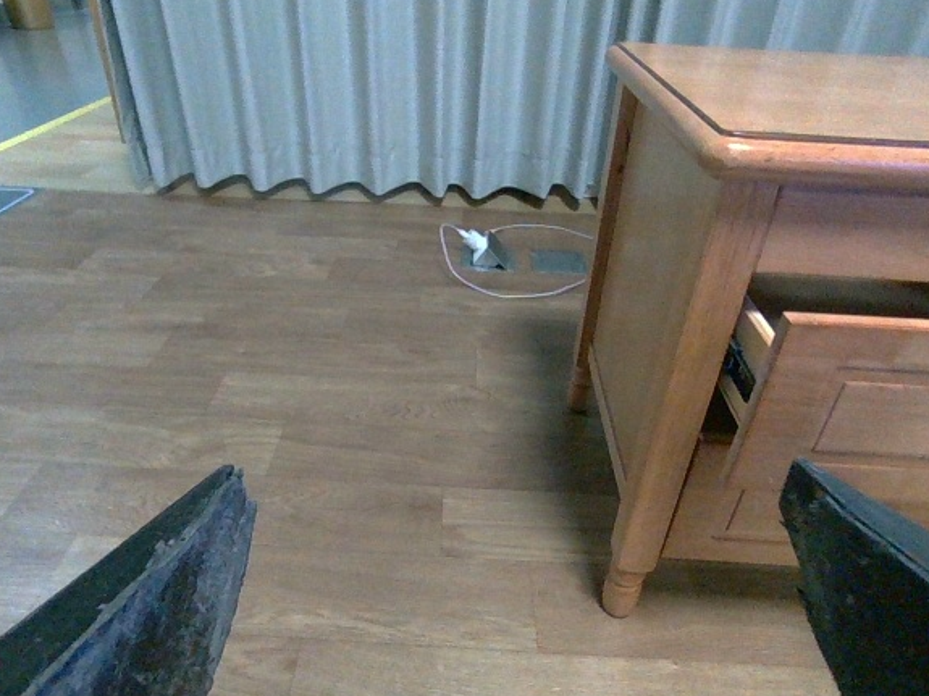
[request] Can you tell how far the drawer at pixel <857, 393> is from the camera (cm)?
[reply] 41.5
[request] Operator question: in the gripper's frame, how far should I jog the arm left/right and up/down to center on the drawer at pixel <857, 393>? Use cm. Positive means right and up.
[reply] [+25.8, -15.8]
